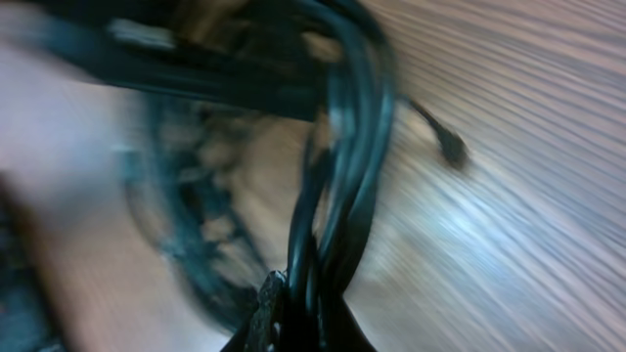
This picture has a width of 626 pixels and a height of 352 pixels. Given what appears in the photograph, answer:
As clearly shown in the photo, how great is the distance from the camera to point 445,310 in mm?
211

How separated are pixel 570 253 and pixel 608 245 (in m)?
0.020

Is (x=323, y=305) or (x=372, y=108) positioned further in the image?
(x=372, y=108)

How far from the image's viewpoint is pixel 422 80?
9.98 inches

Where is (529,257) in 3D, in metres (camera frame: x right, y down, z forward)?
(0.141, 0.053, 0.202)

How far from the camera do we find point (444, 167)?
0.232 meters

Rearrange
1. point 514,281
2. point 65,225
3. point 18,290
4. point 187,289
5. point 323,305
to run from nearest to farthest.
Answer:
point 323,305, point 514,281, point 187,289, point 18,290, point 65,225

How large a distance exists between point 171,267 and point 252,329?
24.2 cm

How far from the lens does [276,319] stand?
65mm

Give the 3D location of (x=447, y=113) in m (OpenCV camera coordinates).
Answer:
(0.104, -0.046, 0.241)

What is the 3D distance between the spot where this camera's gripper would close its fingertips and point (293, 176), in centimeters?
16.1

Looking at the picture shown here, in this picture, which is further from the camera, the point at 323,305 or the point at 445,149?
the point at 445,149

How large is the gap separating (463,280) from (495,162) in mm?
84

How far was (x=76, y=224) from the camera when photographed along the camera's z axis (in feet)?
1.131

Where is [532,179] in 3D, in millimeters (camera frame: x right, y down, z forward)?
(149, 3, 211)

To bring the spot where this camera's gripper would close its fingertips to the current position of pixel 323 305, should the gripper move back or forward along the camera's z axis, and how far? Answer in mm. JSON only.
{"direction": "back", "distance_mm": 23}

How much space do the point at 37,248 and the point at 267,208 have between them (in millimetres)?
290

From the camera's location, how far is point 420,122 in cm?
24.6

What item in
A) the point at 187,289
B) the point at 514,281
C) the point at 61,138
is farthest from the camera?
the point at 61,138

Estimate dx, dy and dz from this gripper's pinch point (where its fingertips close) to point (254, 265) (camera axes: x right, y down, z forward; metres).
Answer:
(-0.042, 0.034, 0.144)

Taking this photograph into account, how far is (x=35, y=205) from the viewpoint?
0.379 metres

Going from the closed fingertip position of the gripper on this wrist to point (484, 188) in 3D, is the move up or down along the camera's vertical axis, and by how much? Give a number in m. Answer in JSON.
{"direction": "up", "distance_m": 0.025}

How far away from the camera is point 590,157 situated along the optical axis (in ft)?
0.667

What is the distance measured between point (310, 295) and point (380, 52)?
0.230m

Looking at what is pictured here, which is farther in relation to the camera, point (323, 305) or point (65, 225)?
point (65, 225)

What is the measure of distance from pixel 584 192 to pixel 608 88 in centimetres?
7.3

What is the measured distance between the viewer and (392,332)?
0.716ft
